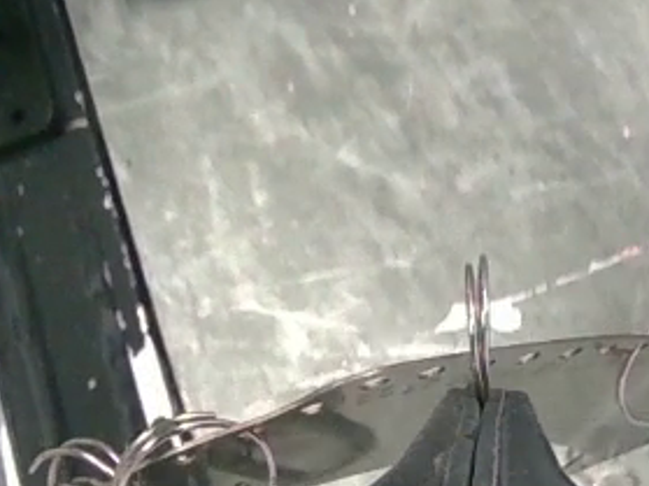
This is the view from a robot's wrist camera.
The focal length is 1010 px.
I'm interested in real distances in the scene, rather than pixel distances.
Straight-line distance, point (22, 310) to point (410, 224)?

Approx. 15.8 centimetres.

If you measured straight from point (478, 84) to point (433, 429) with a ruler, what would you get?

Approx. 32.3 centimetres.

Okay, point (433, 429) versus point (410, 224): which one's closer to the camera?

Point (433, 429).

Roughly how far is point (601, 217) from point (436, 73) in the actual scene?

Approx. 9.6 centimetres.

